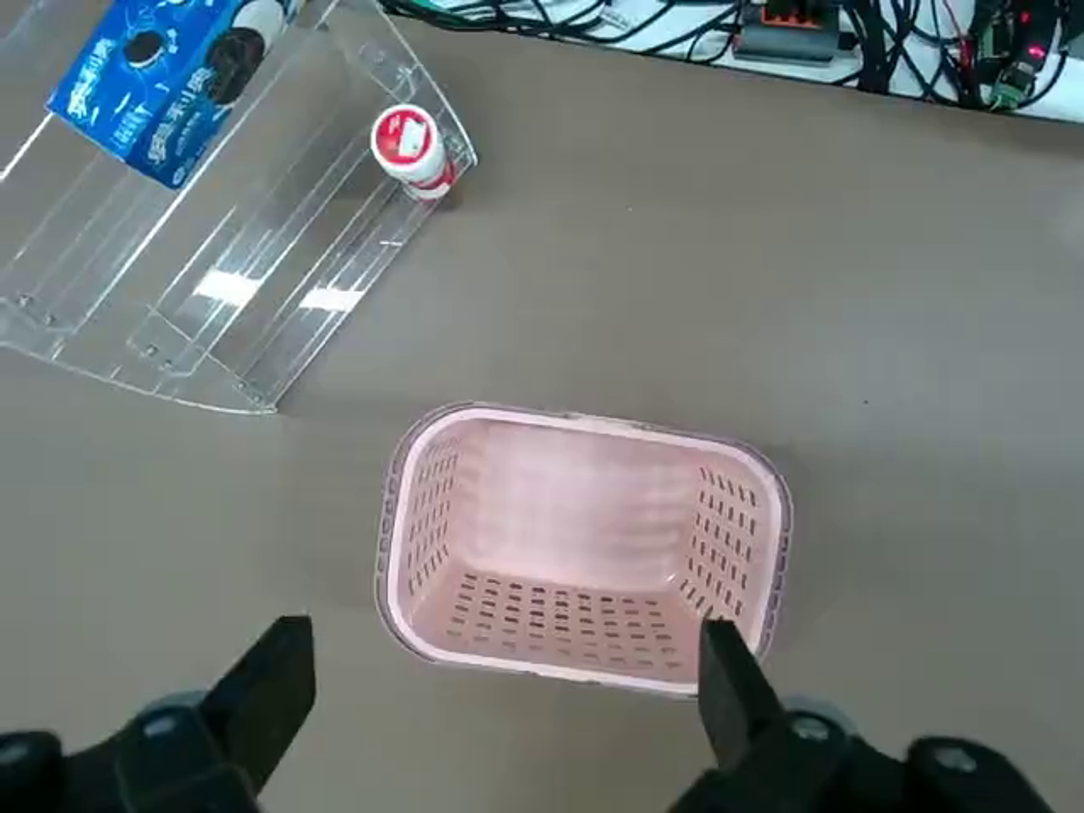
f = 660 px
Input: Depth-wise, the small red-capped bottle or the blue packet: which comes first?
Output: the blue packet
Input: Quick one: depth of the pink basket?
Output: 65.7 cm
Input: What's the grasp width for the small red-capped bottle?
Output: 5.4 cm
